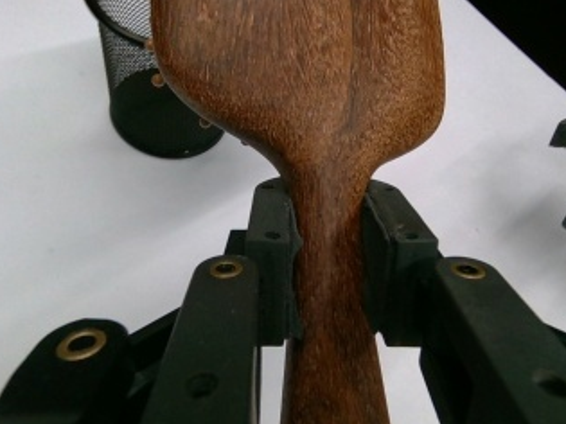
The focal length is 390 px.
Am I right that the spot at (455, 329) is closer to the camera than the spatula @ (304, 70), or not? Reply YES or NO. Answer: YES
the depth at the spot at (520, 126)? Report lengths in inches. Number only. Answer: 16.0
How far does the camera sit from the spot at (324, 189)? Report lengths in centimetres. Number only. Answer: 10.1
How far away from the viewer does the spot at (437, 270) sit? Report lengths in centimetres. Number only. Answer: 7.2
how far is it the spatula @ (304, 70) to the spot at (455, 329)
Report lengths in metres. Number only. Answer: 0.072
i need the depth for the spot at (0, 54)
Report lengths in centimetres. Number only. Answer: 28.1
